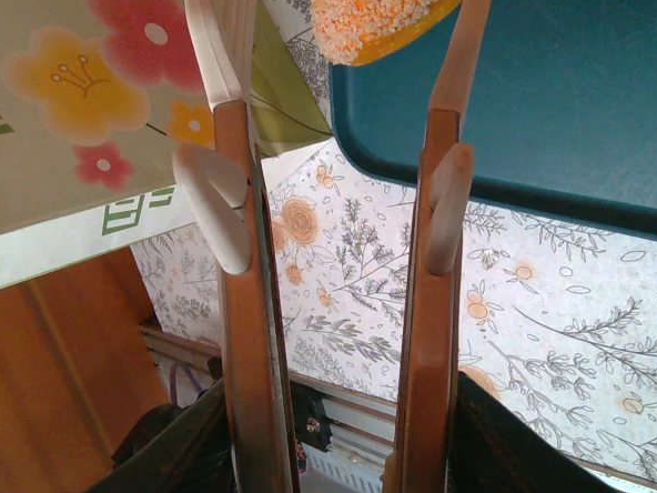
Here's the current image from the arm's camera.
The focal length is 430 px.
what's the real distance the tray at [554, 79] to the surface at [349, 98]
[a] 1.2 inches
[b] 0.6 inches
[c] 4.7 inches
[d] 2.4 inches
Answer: [c]
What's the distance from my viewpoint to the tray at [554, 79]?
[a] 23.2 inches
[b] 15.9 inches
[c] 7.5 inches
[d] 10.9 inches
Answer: [c]
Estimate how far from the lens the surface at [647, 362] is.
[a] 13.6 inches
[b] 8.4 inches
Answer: [b]
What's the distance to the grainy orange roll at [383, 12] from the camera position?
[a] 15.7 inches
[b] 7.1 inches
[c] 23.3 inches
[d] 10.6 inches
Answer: [b]
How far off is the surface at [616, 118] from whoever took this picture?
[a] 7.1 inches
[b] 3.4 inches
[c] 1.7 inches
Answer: [a]
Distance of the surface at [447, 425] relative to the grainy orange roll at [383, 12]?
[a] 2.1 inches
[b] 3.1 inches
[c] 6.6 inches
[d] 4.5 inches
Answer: [c]
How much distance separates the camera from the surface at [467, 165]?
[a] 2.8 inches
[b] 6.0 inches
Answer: [a]
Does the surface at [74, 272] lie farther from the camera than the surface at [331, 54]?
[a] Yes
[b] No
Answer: [a]
